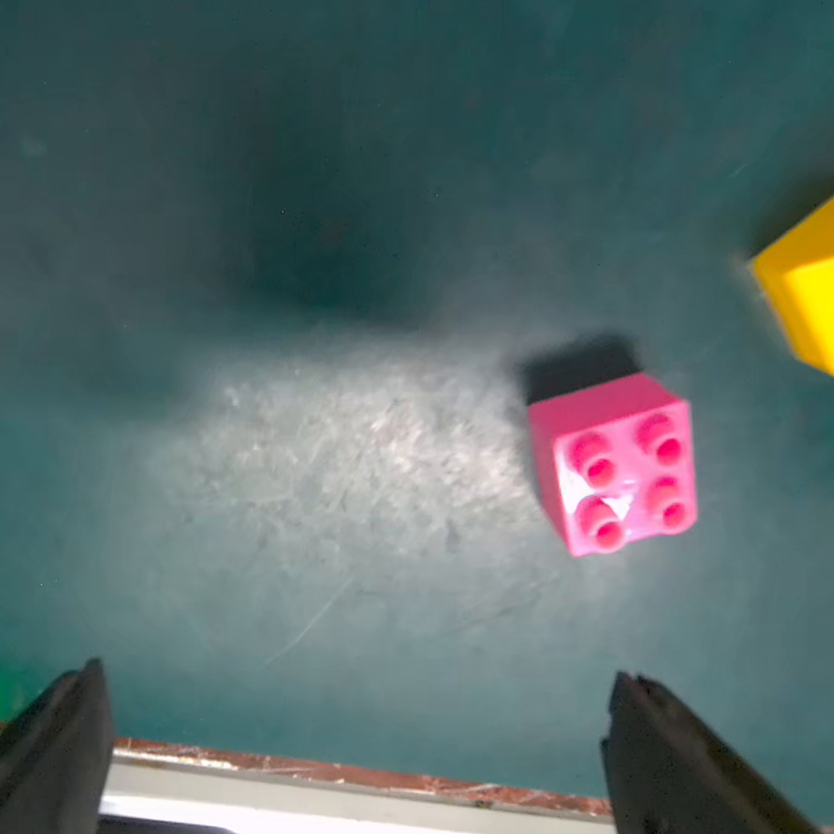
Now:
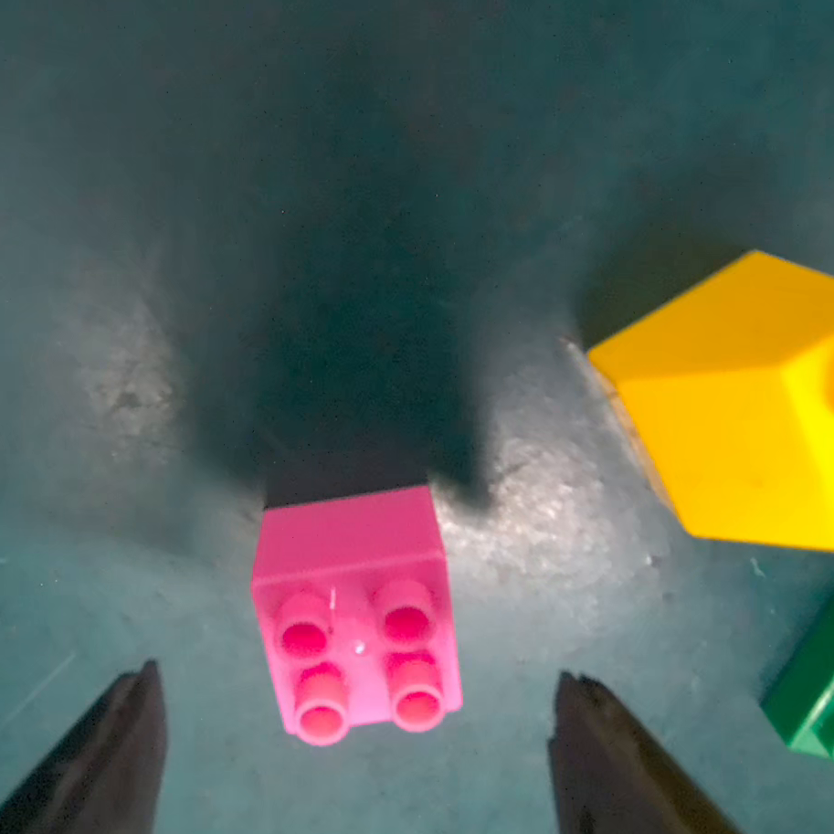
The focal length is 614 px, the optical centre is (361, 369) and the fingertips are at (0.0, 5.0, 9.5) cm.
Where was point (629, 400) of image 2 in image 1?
[787, 287]
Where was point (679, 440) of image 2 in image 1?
out of view
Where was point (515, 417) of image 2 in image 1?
[698, 316]
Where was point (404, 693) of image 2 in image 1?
[665, 507]
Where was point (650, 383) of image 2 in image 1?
[813, 266]
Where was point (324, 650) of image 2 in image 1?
[612, 479]
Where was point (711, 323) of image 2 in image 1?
out of view
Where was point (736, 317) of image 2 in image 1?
out of view
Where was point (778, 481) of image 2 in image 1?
out of view
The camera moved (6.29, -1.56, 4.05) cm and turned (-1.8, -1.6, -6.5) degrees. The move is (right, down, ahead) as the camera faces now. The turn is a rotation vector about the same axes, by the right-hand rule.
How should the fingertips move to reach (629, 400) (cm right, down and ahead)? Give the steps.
In image 1: (787, 287)
Lens distortion: small
Without the rotation = (787, 287) rotated by (1.8, 1.6, 6.5) degrees = (822, 316)
Disparity in x = 822 - 629 = 193 px
Pixels from centre = 822 - 361 = 461 px
Depth = (focal length * move right - pixels from centre * move ahead) / disparity = (614 * 6.29 - 461 * 4.05) / 193 = (3862.06 - 1867.05) / 193 = 1995.01 / 193 = 10.3 cm
Right of the camera = (x - centre x) * depth / focal length = (629 - 361) * 10.3 / 614 = 4.5 cm
Down from the camera = (y - centre y) * depth / focal length = (400 - 369) * 10.3 / 614 = 0.5 cm
From the fingertips = (right, down, depth) - fingertips = (4.5, 0.5, 10.3) - (0.0, 5.0, 9.5) = (4.5, -4.5, 0.8) cm
If I closed now, would that point be between the fingertips? no
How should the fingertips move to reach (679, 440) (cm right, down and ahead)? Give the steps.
In image 1: out of view, so can't triangulate
Estimated depth ~ 9.4 cm
Right of the camera = (x - centre x) * depth / focal length = (679 - 361) * 9.4 / 614 = 4.9 cm
Down from the camera = (y - centre y) * depth / focal length = (440 - 369) * 9.4 / 614 = 1.1 cm
From the fingertips = (right, down, depth) - fingertips = (4.9, 1.1, 9.4) - (0.0, 5.0, 9.5) = (4.9, -3.9, -0.1) cm
If I closed now, would that point be between the fingertips? no
